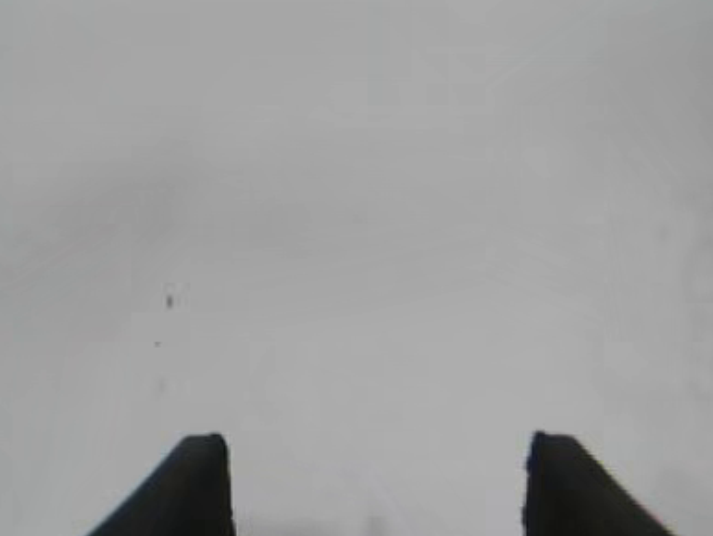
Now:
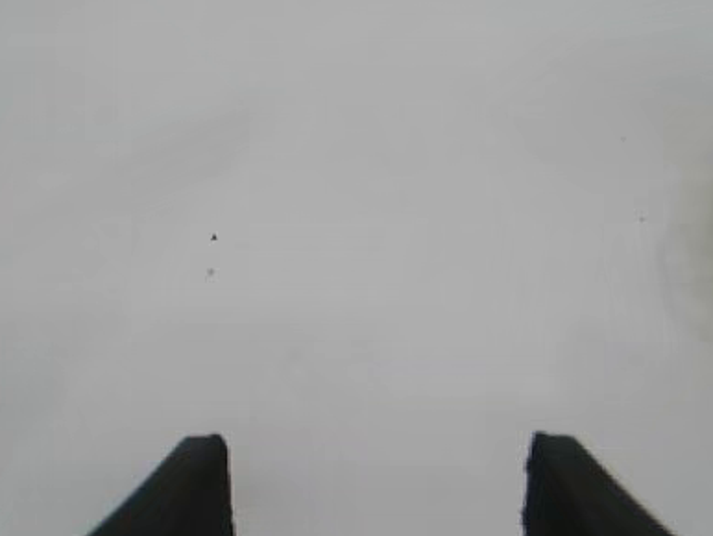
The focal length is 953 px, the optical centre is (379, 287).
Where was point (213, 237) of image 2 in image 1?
[172, 288]
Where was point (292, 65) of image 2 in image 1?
[242, 27]
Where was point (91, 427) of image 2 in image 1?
out of view
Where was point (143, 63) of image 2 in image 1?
[61, 41]
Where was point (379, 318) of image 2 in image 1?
[369, 383]
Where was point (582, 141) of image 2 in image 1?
[597, 114]
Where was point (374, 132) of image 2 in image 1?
[347, 121]
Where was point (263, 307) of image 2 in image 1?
[237, 379]
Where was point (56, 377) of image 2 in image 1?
[20, 488]
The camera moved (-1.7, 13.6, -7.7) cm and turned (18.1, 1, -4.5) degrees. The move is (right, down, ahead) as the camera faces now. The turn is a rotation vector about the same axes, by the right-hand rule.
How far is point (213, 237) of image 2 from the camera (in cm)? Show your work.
Match in image 1: (172, 288)
Lens distortion: small
Corrected for the turn = (172, 288) rotated by (-18.1, -1, 4.5) degrees = (132, 582)
Disparity in y = 582 − 237 = 345 px
Pixels from centre = 582 − 287 = 295 px
Depth = (focal length × move down − pixels from centre × move ahead) ÷ disparity = (953 × 13.6 − 295 × (-7.7)) ÷ 345 = (12960.8 − (-2271.5)) ÷ 345 = 15232.3 ÷ 345 = 44.2 cm
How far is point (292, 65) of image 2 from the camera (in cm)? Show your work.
Match in image 1: (242, 27)
Lens distortion: small
Corrected for the turn = (242, 27) rotated by (-18.1, -1, 4.5) degrees = (239, 324)
Disparity in y = 324 − 65 = 259 px
Pixels from centre = 324 − 287 = 37 px
Depth = (focal length × move down − pixels from centre × move ahead) ÷ disparity = (953 × 13.6 − 37 × (-7.7)) ÷ 259 = (12960.8 − (-284.9)) ÷ 259 = 13245.7 ÷ 259 = 51.1 cm
